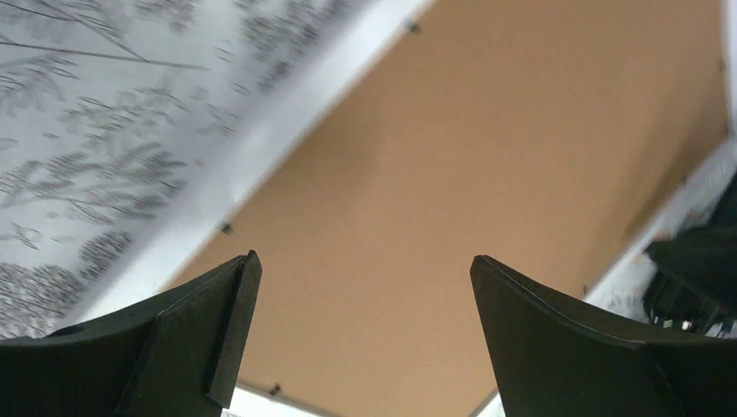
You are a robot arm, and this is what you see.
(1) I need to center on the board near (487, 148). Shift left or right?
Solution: Right.
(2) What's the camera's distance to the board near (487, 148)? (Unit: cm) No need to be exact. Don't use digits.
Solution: Twenty-four centimetres.
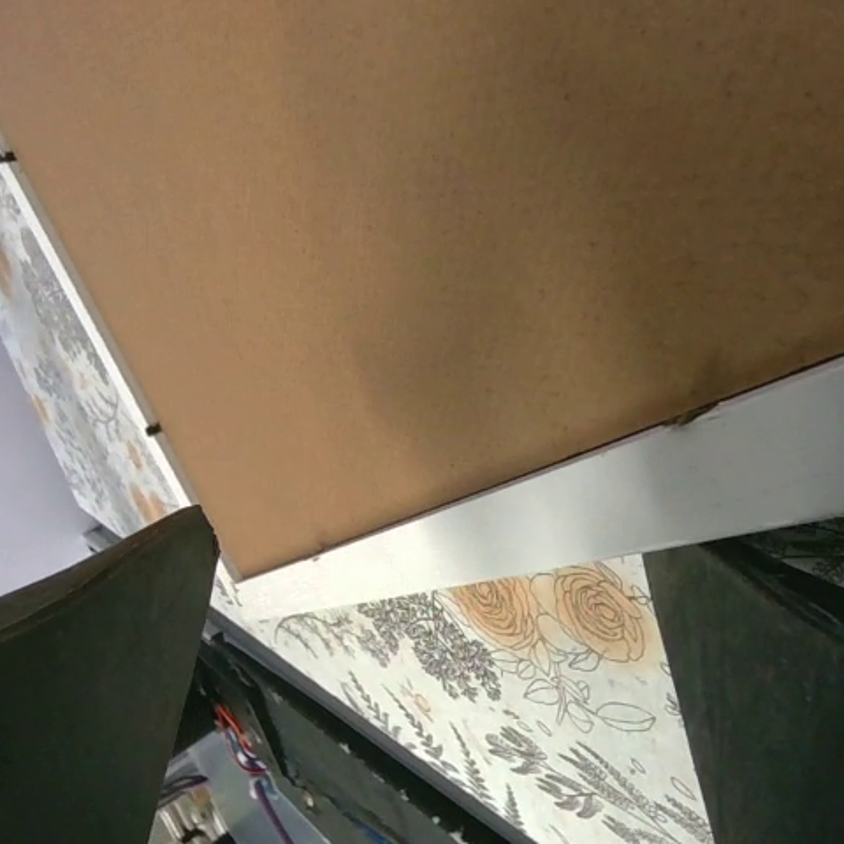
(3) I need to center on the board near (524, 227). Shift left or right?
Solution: Right.
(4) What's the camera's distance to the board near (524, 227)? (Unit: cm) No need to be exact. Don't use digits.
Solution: Thirteen centimetres.
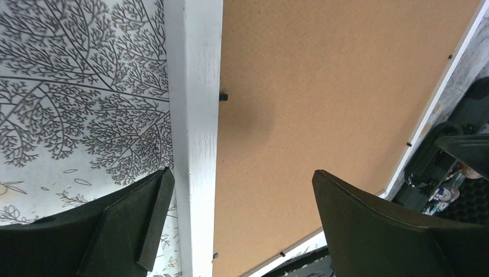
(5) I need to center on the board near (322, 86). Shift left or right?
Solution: Right.
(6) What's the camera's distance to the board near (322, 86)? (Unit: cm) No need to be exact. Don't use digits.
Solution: Eighteen centimetres.
